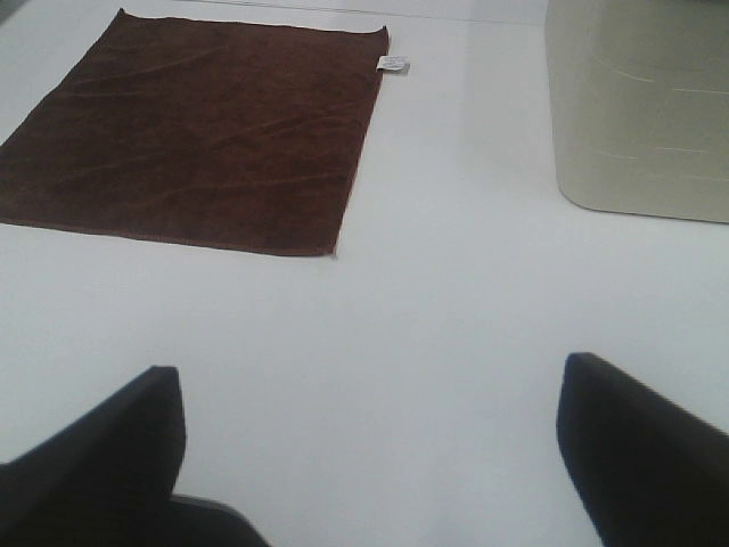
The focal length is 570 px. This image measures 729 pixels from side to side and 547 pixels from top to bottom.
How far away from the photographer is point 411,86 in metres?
0.582

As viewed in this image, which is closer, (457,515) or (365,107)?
(457,515)

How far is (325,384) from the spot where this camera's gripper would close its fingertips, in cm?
25.9

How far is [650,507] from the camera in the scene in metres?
0.088

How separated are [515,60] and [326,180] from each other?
10.48 inches

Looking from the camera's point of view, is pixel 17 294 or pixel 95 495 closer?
pixel 95 495

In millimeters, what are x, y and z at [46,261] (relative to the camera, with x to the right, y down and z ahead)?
(-243, 6, 439)

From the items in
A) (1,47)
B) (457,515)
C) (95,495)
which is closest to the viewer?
(95,495)

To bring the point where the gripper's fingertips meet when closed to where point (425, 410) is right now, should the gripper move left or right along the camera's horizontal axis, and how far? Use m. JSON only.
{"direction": "right", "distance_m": 0.038}

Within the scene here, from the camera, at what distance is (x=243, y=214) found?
0.469 m

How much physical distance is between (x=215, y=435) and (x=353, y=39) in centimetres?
45.8

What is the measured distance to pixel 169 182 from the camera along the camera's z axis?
49.2 cm

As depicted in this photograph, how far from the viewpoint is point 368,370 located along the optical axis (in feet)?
1.243

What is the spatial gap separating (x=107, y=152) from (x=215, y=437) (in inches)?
11.71

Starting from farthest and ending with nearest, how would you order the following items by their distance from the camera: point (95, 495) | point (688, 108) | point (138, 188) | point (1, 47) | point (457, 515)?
point (1, 47) → point (138, 188) → point (688, 108) → point (457, 515) → point (95, 495)

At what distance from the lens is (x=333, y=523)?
0.318 metres

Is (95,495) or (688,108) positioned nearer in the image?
(95,495)

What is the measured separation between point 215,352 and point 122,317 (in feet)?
0.250

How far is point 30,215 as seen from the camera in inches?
18.44

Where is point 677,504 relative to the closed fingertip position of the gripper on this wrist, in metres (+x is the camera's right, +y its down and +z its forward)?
(0.043, 0.004, -0.040)

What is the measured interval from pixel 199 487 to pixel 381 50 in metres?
0.472

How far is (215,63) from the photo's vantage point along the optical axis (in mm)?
605

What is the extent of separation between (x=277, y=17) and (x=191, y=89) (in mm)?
158

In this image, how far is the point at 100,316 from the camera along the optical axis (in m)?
0.407

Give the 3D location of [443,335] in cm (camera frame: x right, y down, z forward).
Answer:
(5.5, 5.7, 39.6)

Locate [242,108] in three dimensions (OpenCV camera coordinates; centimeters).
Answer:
(-11.9, -14.1, 55.6)

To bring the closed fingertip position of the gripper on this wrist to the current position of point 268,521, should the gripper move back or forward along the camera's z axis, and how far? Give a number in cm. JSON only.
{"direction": "forward", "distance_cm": 19.9}
